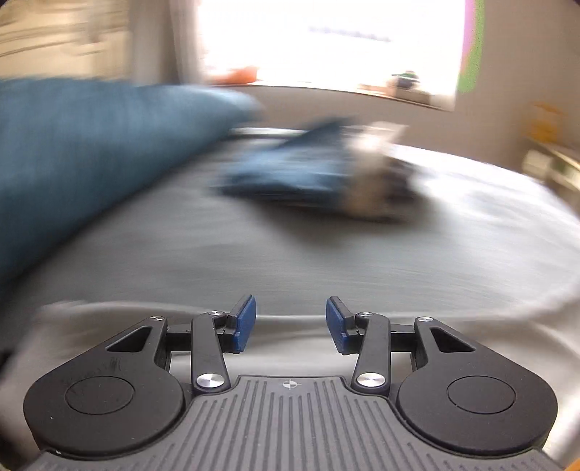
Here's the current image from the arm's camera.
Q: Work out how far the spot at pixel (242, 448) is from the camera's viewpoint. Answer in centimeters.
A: 4.0
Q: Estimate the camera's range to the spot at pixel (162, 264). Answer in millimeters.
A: 302
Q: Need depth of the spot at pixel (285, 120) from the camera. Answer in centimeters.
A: 146.6
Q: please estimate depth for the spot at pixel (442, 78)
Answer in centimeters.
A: 124.6
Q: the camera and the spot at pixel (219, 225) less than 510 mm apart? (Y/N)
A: Y
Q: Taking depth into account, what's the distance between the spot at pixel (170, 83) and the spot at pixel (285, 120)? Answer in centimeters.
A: 68.7
